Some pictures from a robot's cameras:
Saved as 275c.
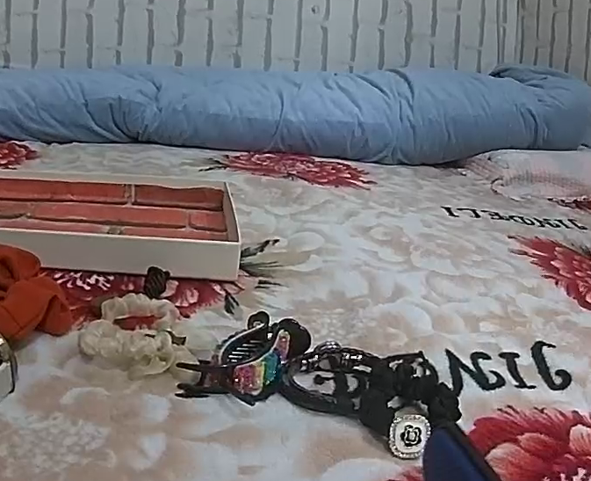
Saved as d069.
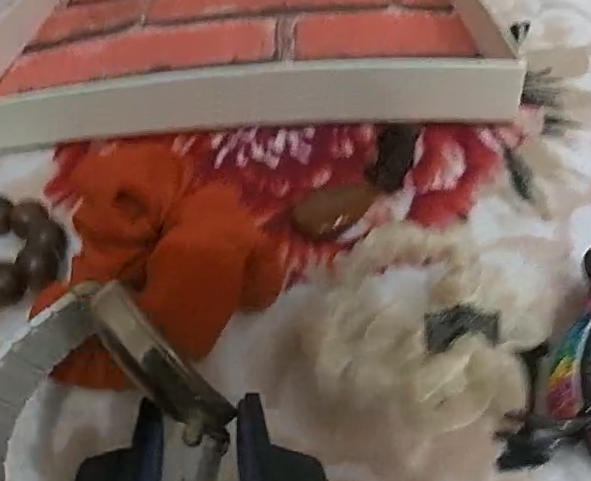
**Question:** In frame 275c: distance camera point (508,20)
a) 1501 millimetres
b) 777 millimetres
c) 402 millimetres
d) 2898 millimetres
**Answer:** a) 1501 millimetres

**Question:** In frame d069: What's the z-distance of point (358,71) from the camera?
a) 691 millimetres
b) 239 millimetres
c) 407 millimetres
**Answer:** b) 239 millimetres

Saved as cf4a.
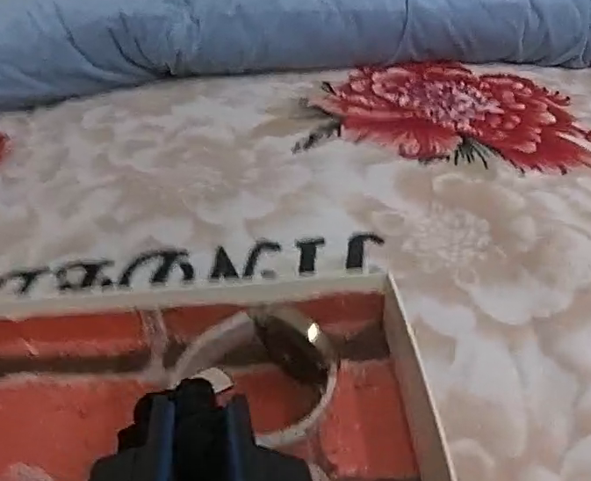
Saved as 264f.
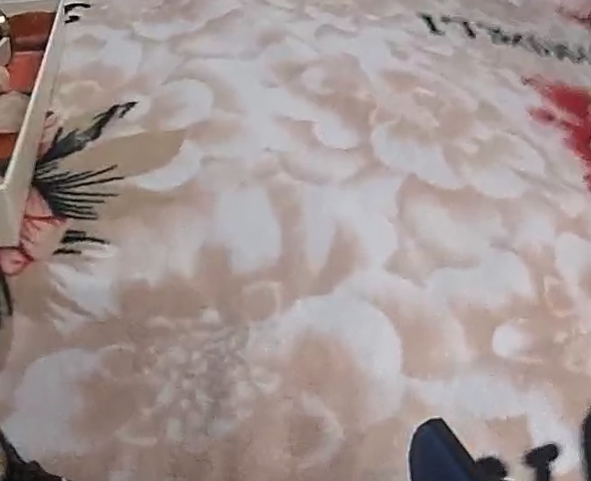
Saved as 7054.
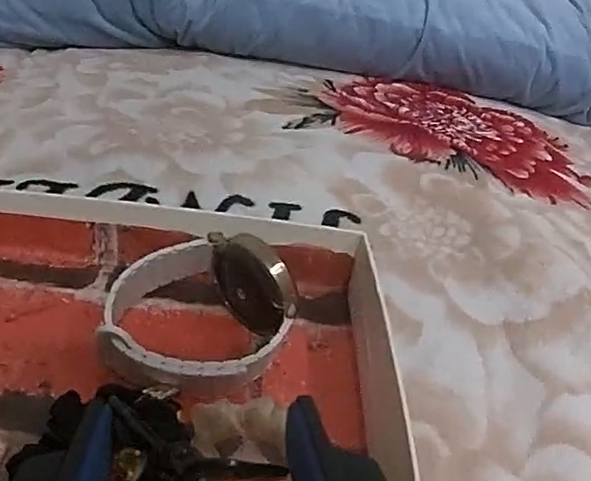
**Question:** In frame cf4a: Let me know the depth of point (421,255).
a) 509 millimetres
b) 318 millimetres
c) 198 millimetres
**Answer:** b) 318 millimetres

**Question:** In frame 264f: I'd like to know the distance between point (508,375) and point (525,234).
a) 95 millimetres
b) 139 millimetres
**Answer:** a) 95 millimetres

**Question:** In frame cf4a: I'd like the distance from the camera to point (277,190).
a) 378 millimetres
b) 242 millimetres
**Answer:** a) 378 millimetres

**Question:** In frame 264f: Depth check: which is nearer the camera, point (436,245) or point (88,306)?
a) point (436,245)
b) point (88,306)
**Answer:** b) point (88,306)

